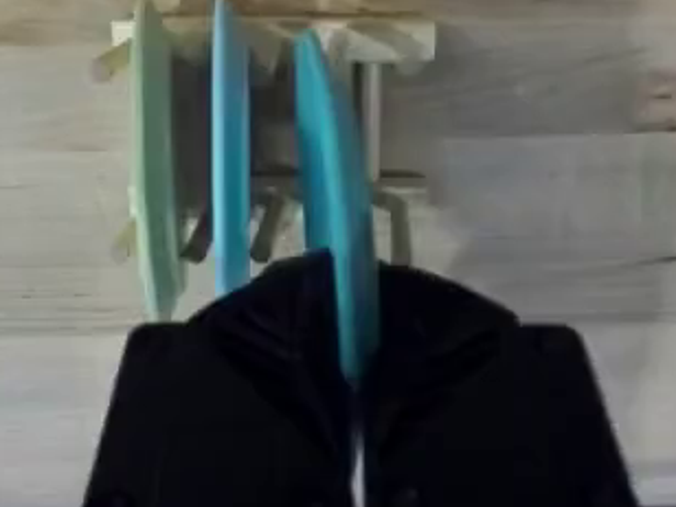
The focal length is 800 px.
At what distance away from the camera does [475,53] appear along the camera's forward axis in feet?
1.06

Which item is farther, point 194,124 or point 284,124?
point 284,124

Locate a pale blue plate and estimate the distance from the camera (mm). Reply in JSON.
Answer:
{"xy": [229, 132], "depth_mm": 230}

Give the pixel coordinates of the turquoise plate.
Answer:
(328, 185)

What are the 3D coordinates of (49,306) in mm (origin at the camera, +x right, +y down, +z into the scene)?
(-134, 24, 377)

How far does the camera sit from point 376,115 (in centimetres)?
33.5

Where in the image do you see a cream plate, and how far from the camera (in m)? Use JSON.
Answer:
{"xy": [150, 154], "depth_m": 0.235}

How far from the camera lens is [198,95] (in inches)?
11.50

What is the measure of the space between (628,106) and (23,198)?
0.866 ft

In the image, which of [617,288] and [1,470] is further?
[1,470]

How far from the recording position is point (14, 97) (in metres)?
0.34

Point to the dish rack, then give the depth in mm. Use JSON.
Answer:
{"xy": [374, 113], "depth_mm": 334}

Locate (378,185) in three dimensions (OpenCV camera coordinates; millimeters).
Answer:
(17, -29, 339)

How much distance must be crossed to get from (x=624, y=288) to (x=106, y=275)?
0.24 m

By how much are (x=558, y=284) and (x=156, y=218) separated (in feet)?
0.66

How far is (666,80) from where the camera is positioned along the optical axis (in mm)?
326

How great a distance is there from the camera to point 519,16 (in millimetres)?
318

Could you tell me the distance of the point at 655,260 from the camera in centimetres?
35.9

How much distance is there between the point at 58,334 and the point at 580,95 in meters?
0.26

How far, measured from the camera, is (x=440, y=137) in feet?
1.11

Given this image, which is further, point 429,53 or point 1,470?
point 1,470
